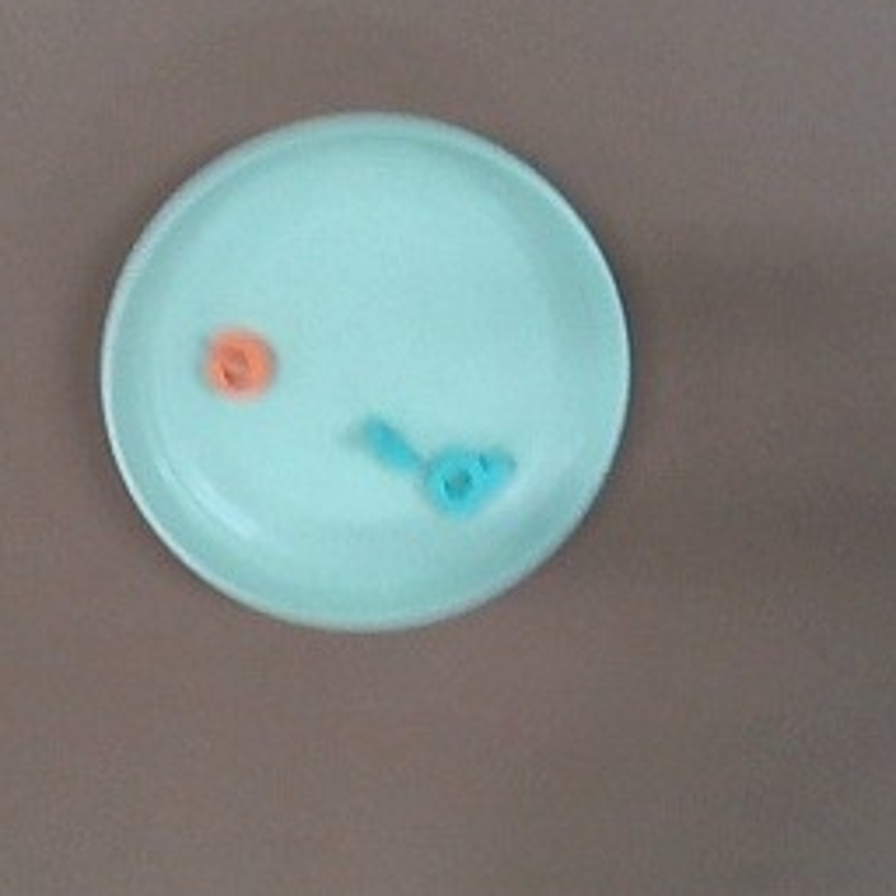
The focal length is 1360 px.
1. the green plate seen at (428, 295), width
Answer in millimetres. Format: JSON
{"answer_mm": 198}
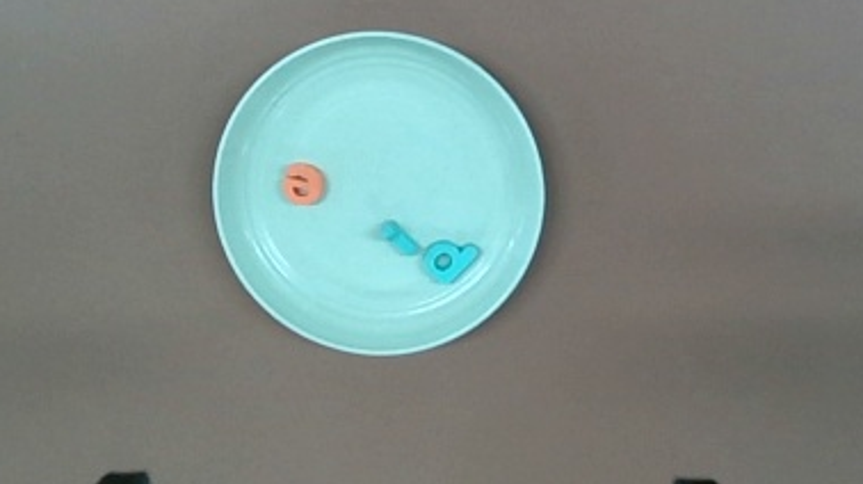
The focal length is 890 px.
2. the blue plate seen at (418, 240), width
Answer in millimetres. Format: JSON
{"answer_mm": 198}
